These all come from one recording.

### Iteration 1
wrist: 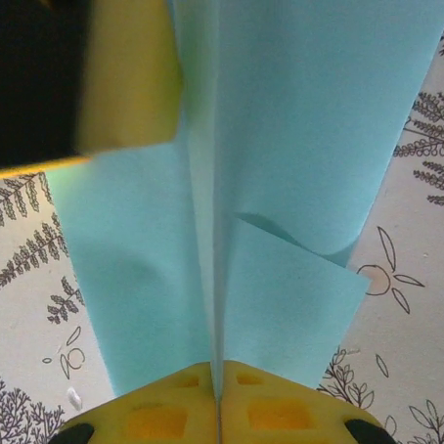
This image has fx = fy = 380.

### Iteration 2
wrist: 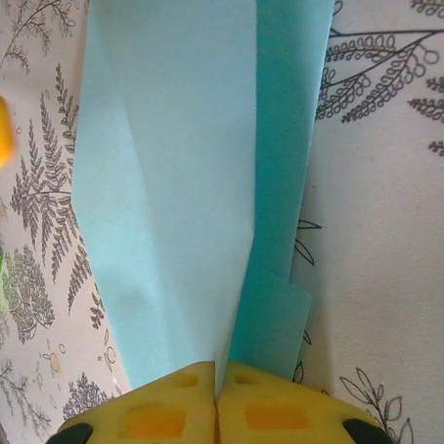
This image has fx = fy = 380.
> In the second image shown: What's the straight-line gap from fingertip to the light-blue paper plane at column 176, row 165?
0.057 m
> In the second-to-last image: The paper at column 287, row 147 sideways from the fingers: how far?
right by 0.019 m
